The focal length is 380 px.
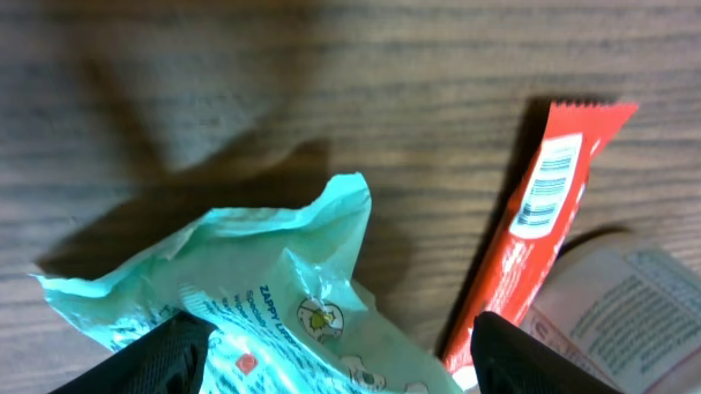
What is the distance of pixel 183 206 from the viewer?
9.1 centimetres

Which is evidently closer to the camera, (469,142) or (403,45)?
(403,45)

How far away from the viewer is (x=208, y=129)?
81 mm

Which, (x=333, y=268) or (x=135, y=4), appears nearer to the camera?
(x=135, y=4)

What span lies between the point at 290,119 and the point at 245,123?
0.010 metres

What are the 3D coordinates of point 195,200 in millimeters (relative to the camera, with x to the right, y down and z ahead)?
(-38, 1, 91)

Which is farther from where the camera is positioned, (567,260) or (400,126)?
(567,260)

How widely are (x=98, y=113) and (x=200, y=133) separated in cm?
1.9

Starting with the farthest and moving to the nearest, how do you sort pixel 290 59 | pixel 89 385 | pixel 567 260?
pixel 567 260, pixel 290 59, pixel 89 385

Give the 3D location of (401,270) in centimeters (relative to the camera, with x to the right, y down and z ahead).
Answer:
(1.7, 2.6, 13.1)

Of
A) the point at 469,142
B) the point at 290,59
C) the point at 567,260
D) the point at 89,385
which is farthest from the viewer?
the point at 567,260

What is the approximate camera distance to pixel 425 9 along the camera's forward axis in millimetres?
81

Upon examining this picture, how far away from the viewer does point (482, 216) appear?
127mm

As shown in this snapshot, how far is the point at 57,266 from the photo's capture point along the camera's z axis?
89 mm

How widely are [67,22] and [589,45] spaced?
119 mm

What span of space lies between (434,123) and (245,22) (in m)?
0.053

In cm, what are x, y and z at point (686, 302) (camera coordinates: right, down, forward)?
(11.0, 3.4, 12.5)

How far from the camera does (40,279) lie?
0.090 metres

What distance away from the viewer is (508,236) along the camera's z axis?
121 mm

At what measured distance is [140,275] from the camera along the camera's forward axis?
0.294 feet

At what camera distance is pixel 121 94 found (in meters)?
0.072

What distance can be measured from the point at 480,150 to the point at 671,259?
96 mm

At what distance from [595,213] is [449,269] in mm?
62
